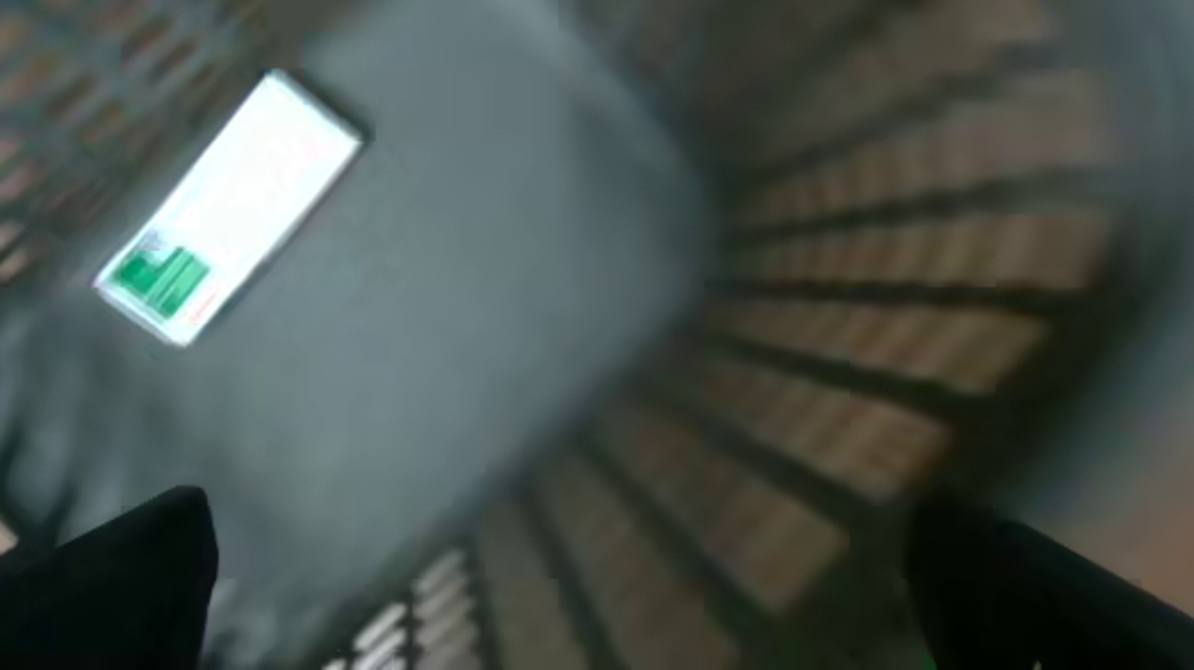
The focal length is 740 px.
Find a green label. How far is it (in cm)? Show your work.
Position in the image: (160, 272)
Edges: (132, 251), (190, 295)
Size in pixels = sqrt((190 - 132)^2 + (295 - 251)^2) = 73 px
Physical size: about 3.4 cm
Depth = focal length * physical size / size in pixels = 740 * 3.4 / 73 = 34.5 cm
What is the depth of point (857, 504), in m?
0.18
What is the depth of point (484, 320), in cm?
38.1
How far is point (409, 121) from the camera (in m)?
0.38
